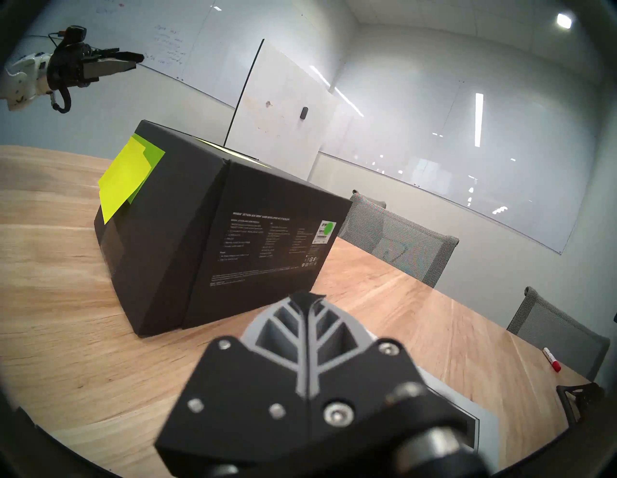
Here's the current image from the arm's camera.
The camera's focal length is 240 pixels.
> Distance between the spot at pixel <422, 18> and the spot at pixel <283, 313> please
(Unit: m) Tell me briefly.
Best guess: 3.368 metres.
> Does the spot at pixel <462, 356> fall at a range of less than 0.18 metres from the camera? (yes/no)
No
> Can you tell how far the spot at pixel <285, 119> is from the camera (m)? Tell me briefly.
That's 2.258 metres.
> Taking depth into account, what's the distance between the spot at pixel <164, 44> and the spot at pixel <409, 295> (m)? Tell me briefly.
It comes to 2.161 metres.
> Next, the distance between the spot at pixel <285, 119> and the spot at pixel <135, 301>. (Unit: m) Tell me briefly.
Just about 2.393 metres.
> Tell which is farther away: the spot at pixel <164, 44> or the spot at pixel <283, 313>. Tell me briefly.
The spot at pixel <164, 44>.
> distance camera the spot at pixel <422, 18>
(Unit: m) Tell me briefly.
Maybe 2.080 metres.
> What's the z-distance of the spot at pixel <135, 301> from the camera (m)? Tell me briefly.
Around 0.174 metres.
